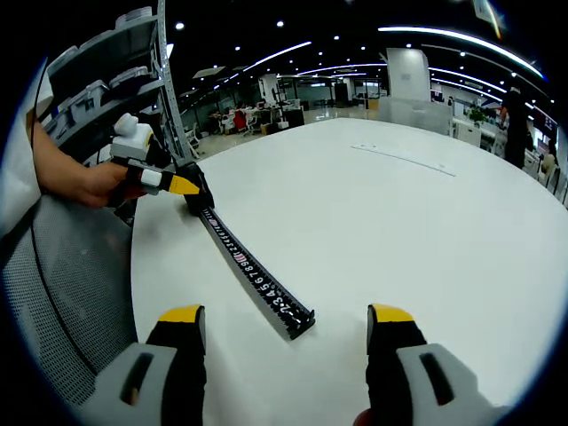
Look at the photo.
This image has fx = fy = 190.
Q1. In this picture, how far from the camera is the surface at (226, 133)? Give it in centimeters. Just the number.
A1. 498.8

Q2. If you stretched a string from the surface at (382, 119) straight to the surface at (226, 133), how long would it be? Give it in centimeters. Just the number.
A2. 507.4

Q3. Quick one: depth of the surface at (257, 170)? Give it in centimeters. Just the number.
A3. 42.7

Q4. Looking at this photo, is the surface at (225, 98) or the surface at (246, 319) farther from where the picture was taken?
A4. surface at (225, 98)

Q5. Of the surface at (382, 119) and the surface at (197, 223), which one is farther from the camera?
A5. surface at (382, 119)

Q6. Straight-line distance, the surface at (257, 170) to the surface at (197, 223)? Give it in centimeters. Just the number.
A6. 20.2

Q7. How far into the scene is the surface at (326, 231), counting from the camera? Give it in centimeters. Just the number.
A7. 22.4

